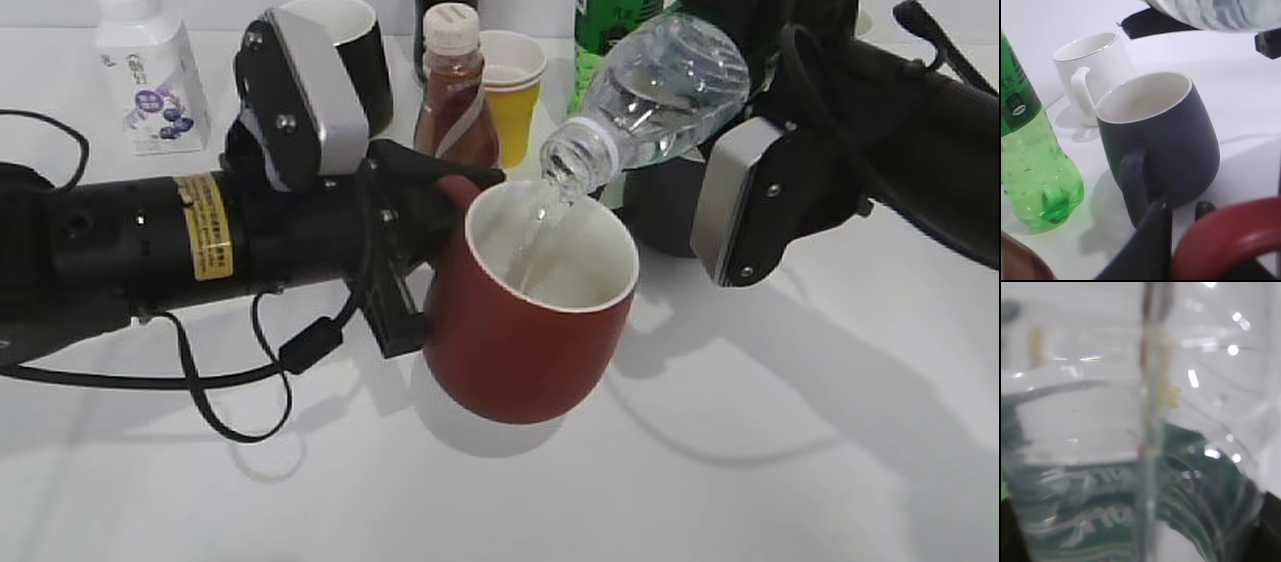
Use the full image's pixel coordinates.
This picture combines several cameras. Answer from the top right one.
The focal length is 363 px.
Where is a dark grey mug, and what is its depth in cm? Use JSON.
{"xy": [1163, 143], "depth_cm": 25.0}
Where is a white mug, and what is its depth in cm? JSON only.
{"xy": [1089, 75], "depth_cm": 40.4}
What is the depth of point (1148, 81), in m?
0.31
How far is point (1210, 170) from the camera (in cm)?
27.7
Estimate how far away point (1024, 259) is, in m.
0.16
